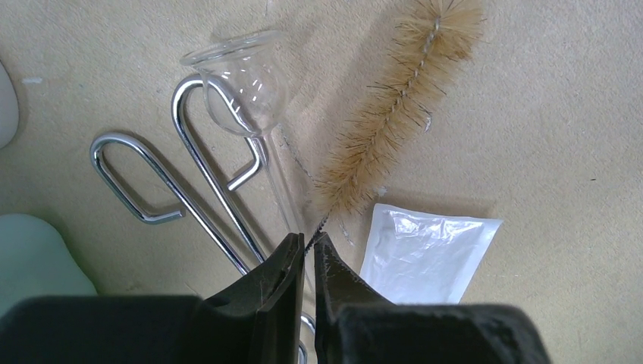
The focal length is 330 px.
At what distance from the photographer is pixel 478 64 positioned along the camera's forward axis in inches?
4.91

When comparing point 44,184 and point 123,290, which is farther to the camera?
point 123,290

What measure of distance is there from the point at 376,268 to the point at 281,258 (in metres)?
0.081

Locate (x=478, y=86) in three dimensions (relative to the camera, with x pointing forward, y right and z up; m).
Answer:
(0.128, 0.060, 0.039)

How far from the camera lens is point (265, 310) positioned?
0.064m

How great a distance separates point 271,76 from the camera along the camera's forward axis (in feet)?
0.428

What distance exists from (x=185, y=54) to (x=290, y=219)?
0.086m

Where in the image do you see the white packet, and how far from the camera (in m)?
[425, 250], 0.166 m

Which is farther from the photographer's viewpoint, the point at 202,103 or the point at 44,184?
the point at 44,184

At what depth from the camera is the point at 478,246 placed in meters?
0.164

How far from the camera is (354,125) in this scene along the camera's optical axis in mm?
139

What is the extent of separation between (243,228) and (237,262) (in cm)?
2.3

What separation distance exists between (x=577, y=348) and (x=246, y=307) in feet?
0.745

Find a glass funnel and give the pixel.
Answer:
[243, 83]

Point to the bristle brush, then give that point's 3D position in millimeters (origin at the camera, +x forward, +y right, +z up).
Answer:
[394, 98], at (133, 28, 35)

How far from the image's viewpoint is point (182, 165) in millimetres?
151

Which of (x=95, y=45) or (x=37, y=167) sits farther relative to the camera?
(x=37, y=167)

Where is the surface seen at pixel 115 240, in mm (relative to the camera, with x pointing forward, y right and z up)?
(174, -114, -30)

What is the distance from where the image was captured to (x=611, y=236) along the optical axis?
158 mm

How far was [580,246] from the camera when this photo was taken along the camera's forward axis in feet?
0.532
